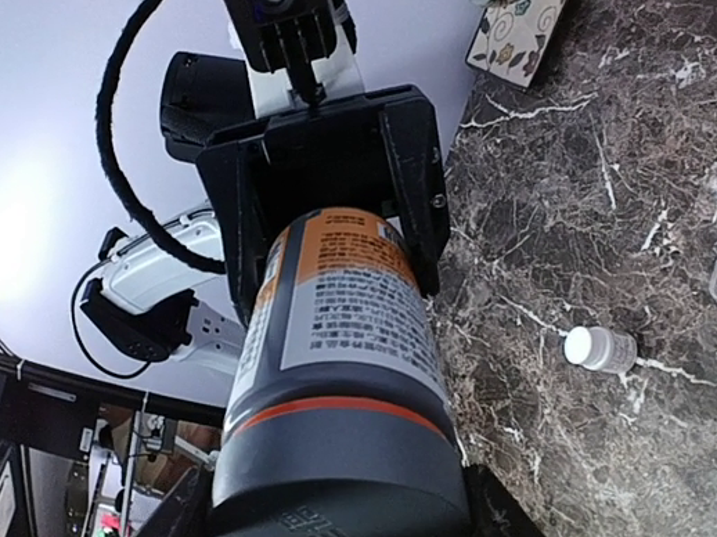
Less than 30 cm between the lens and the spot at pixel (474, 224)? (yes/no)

No.

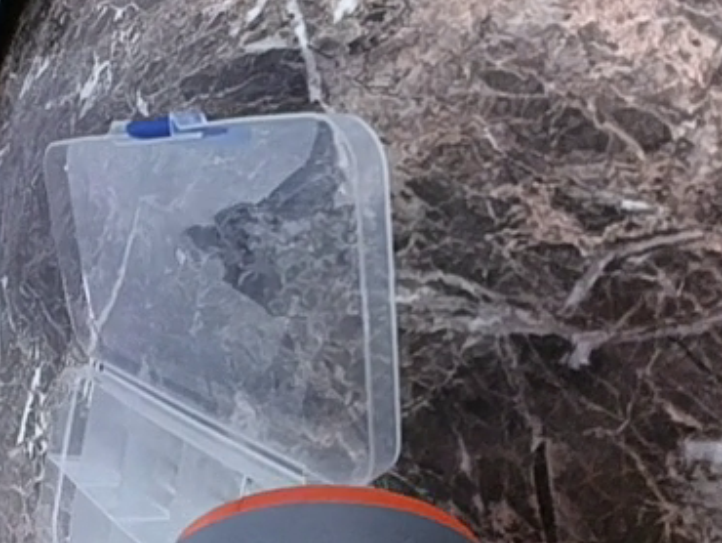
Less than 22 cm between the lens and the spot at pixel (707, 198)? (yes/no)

Yes.

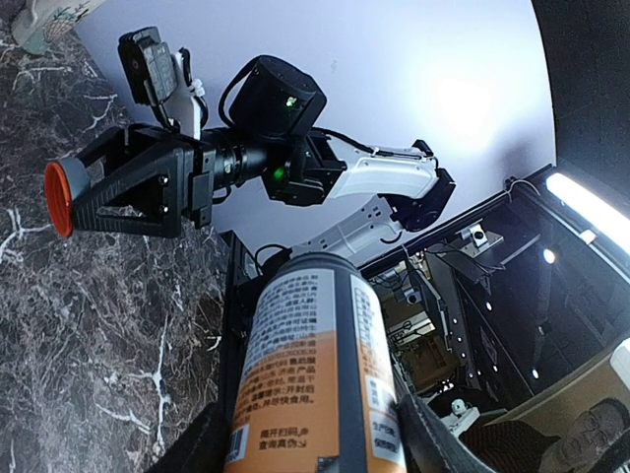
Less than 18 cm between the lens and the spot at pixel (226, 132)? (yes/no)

No.

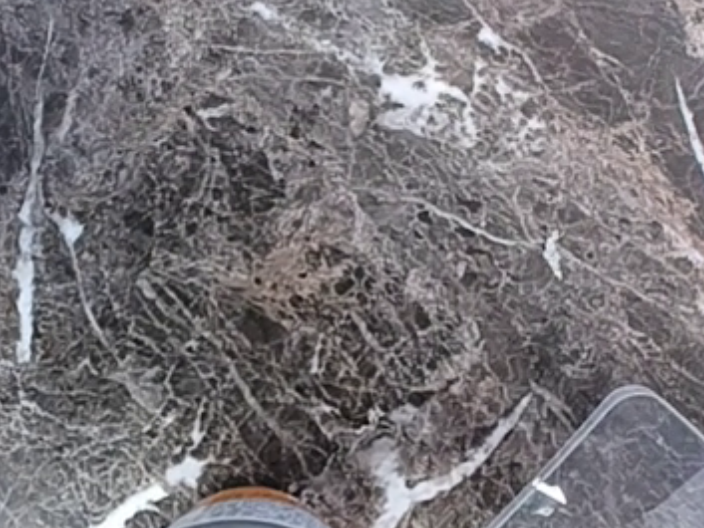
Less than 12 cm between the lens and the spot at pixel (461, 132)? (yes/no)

No.

